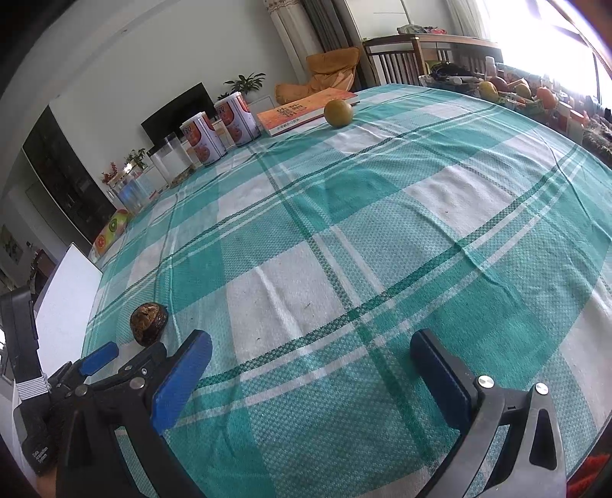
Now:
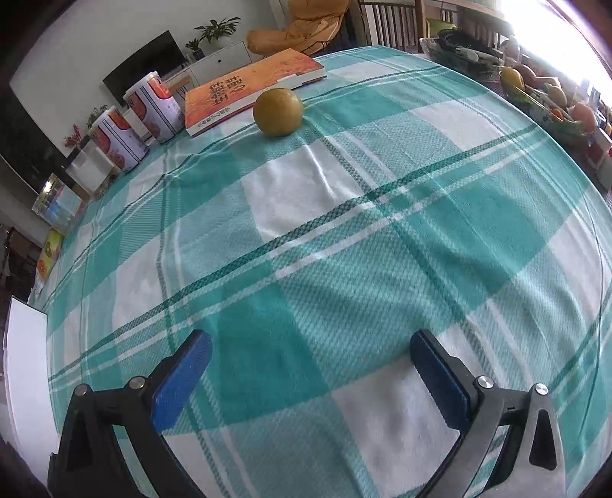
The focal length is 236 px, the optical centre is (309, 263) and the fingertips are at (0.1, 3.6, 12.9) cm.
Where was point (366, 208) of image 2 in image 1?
[397, 139]
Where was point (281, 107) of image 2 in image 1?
[342, 108]
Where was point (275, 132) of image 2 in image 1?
[339, 122]
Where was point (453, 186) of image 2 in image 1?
[440, 129]
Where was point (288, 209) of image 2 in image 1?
[358, 144]
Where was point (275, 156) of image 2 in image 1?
[342, 131]
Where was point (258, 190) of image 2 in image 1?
[337, 141]
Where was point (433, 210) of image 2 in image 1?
[431, 136]
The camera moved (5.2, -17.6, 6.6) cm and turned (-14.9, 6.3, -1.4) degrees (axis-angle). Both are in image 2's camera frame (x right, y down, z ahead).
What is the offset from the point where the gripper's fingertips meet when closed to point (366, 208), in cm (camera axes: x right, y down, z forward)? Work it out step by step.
Match in image 1: (397, 139)
Lens distortion: too large to triangulate
Depth by eye ≈ 14.7 cm
Right of the camera ≈ 3.7 cm
Down from the camera ≈ -3.6 cm
From the fingertips = (right, down, depth) - fingertips = (3.7, -3.6, 14.7) - (0.1, 3.6, 12.9) = (3.6, -7.2, 1.8) cm
Would the fingertips close on that exact spot? no
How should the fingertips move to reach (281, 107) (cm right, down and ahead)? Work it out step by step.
Match in image 1: (342, 108)
Lens distortion: too large to triangulate
Depth by eye ≈ 17.4 cm
Right of the camera ≈ -2.5 cm
Down from the camera ≈ -13.7 cm
From the fingertips = (right, down, depth) - fingertips = (-2.5, -13.7, 17.4) - (0.1, 3.6, 12.9) = (-2.6, -17.3, 4.5) cm
Would the fingertips close on that exact spot? no
